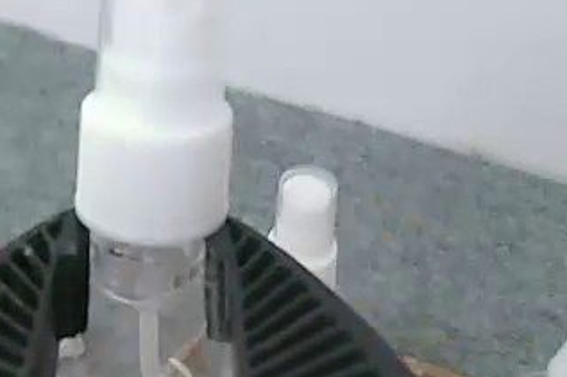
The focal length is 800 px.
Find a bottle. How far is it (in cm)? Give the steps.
Position in the image: (303, 234)
Edges: (274, 227), (335, 227)
Apparent size = 335 - 274 = 61 px
True size ~ 1.9 cm
Distance from the camera = focal length * true size / apparent size = 800 * 1.9 / 61 = 24.9 cm
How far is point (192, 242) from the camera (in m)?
0.119
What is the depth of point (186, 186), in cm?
11.6
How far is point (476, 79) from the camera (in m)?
0.450
